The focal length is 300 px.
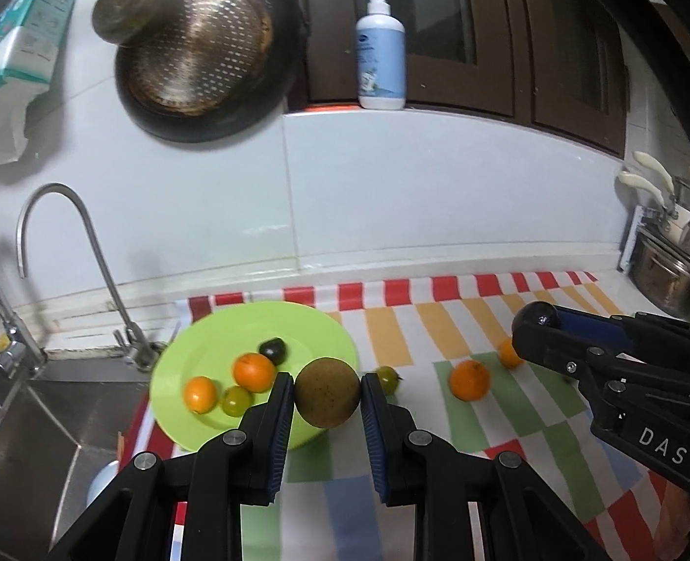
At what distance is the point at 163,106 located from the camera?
236 mm

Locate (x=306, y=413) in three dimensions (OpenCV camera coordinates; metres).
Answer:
(-0.015, 0.052, 0.110)

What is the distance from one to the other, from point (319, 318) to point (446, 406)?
0.174 metres

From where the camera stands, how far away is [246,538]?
0.487ft

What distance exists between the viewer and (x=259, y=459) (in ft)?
0.220

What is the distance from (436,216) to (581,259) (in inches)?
13.57

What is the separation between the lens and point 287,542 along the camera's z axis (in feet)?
0.490

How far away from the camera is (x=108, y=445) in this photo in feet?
0.718

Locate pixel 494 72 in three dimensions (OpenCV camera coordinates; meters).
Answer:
(0.243, -0.338, 0.355)

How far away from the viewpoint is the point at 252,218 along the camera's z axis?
0.360 meters

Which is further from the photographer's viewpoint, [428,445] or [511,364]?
[511,364]

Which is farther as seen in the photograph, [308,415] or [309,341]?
[309,341]

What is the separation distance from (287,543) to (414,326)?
0.276 m

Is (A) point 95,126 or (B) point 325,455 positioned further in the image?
(A) point 95,126

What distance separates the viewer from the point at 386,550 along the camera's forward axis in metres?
0.144

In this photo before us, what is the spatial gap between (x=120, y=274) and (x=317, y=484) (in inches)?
15.48

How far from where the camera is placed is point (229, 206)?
1.136ft

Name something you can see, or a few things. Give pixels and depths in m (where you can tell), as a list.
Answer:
- pan (205, 55)
- green plate (316, 325): 0.341 m
- small green fruit (237, 400): 0.236 m
- brown fruit (326, 392): 0.108 m
- tissue pack (7, 55)
- pump bottle (380, 50): 0.281 m
